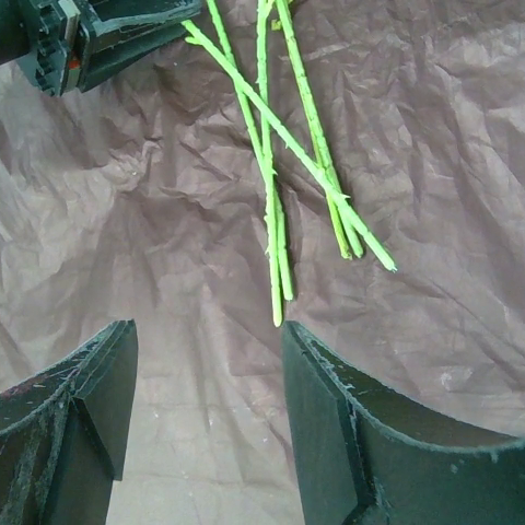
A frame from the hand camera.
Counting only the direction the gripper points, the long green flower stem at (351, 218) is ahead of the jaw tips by 10.5 centimeters.
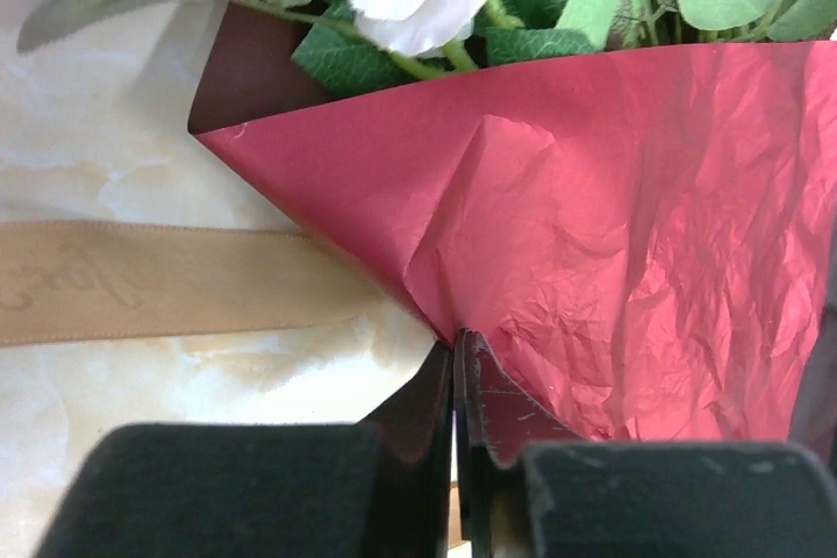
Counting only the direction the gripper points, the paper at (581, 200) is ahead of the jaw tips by 4.2 centimeters.
